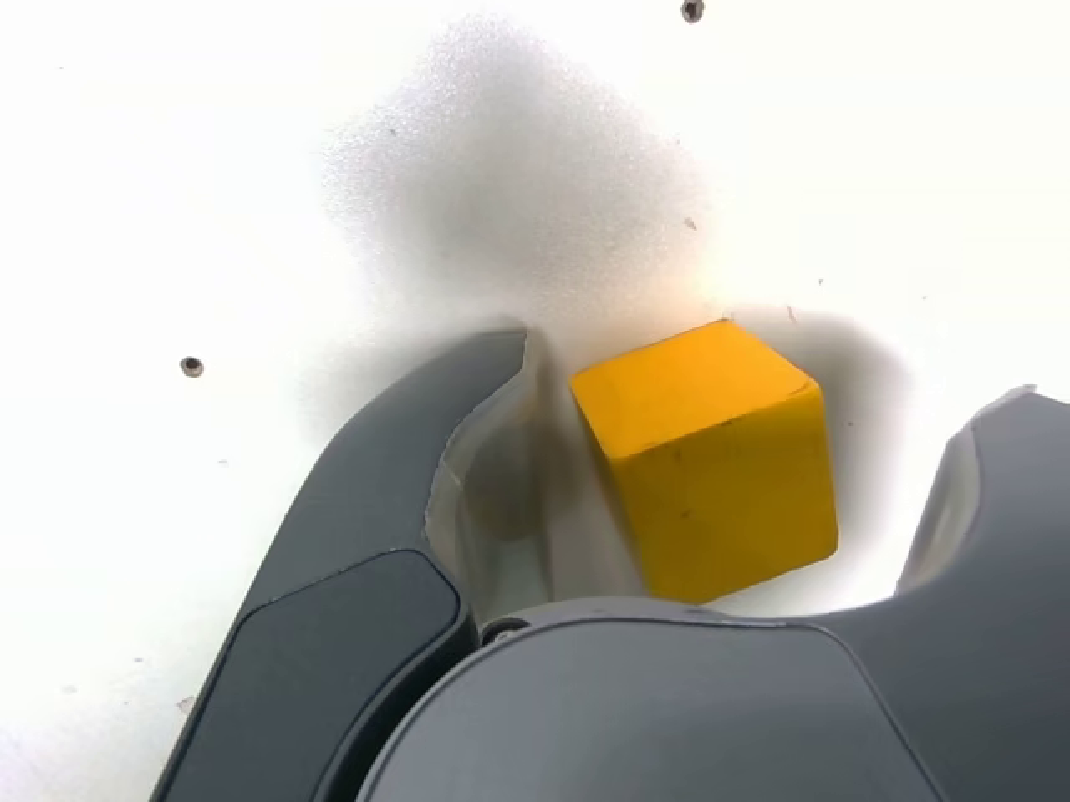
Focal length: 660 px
<question>Can you tell whether the yellow cube is broader than 2.4 centimetres?</question>
<answer>Yep</answer>
